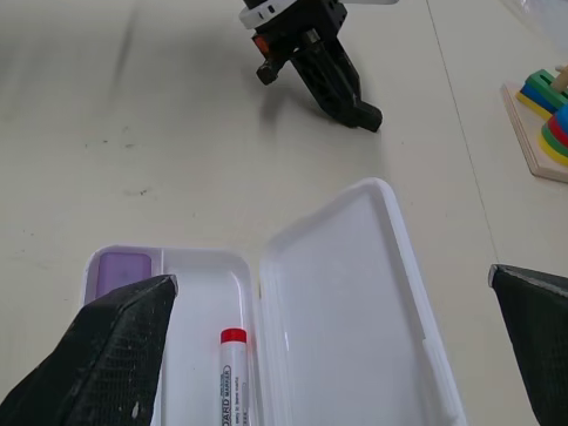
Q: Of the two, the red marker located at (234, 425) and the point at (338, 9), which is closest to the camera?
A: The red marker located at (234, 425) is the nearer one.
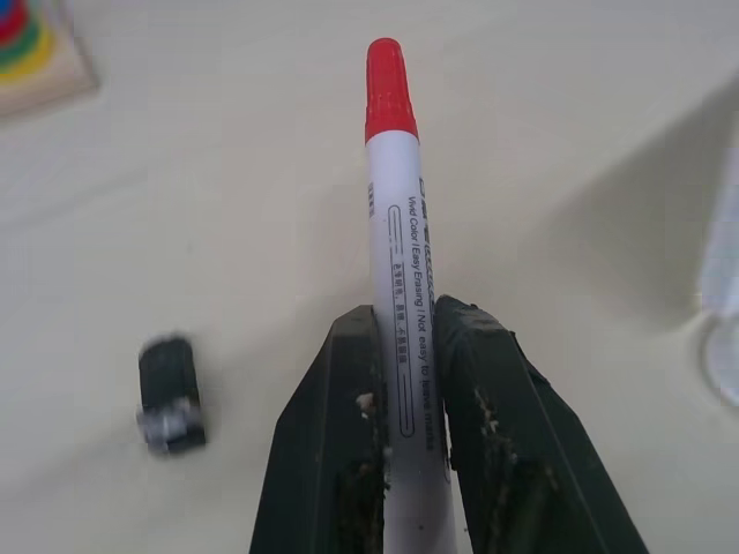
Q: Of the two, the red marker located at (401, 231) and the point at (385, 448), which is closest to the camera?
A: The point at (385, 448) is the nearer one.
